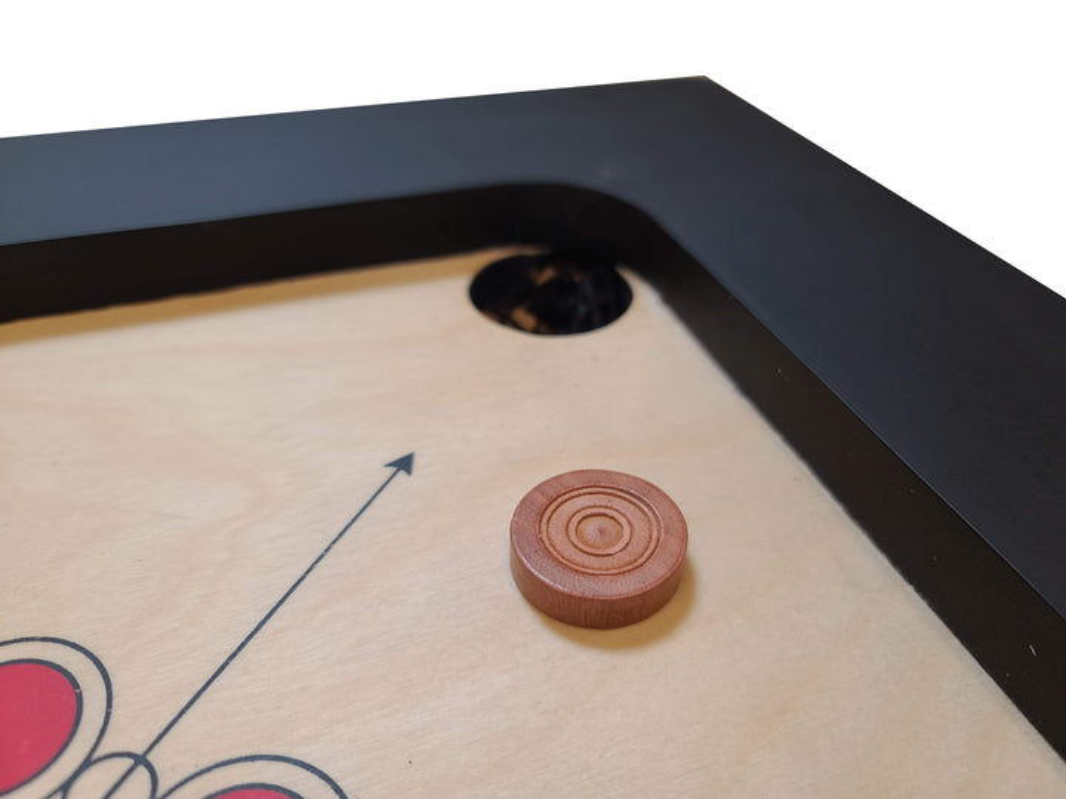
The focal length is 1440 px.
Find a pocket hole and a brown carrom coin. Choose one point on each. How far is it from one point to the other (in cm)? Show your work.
Pocket hole: at (551, 293), depth ≈ 38.4 cm
Brown carrom coin: at (597, 548), depth ≈ 27.6 cm
Difference in the image plane ≈ 5.7 cm
Depth difference = 38.4 − 27.6 = 10.8 cm
Distance = √(difference in the image plane² + depth difference²) = √(5.7² + 10.8²) = 12.2 cm
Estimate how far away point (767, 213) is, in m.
0.36
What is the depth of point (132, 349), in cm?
33.5
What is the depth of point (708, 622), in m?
0.27
